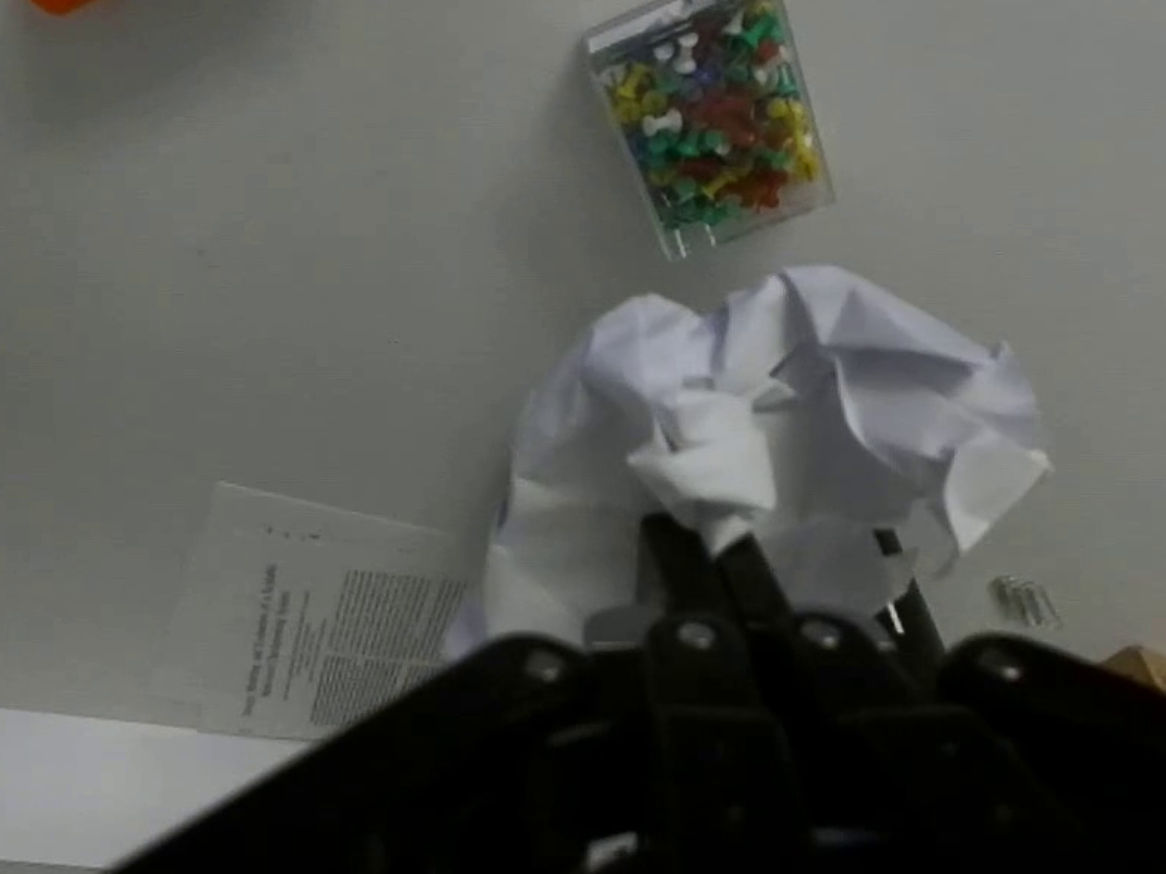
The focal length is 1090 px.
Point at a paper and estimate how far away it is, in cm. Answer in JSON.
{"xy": [804, 419], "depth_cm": 17.1}
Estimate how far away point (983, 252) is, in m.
0.466
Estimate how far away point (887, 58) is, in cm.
39.9
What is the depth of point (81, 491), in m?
0.558
